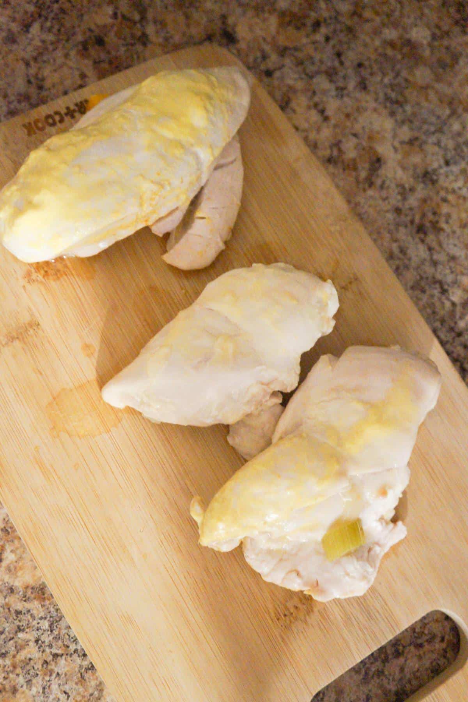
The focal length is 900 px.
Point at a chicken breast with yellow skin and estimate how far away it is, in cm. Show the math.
Position in the image: (328, 474)
Opposite edges: (263, 576), (408, 354)
Apparent size = √((408 - 263)² + (576 - 354)²) = 265 px
Real size ≈ 15.3 cm
Depth = focal length · real size / apparent size = 900 · 15.3 / 265 = 52.0 cm
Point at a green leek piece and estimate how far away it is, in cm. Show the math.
Position in the image: (343, 539)
Opposite edges: (325, 552), (362, 525)
Apparent size = √((362 - 325)² + (552 - 525)²) = 46 px
Real size ≈ 2.7 cm
Depth = focal length · real size / apparent size = 900 · 2.7 / 46 = 52.8 cm
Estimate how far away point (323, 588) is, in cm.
52.4
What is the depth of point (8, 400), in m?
0.54
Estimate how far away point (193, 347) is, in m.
0.52
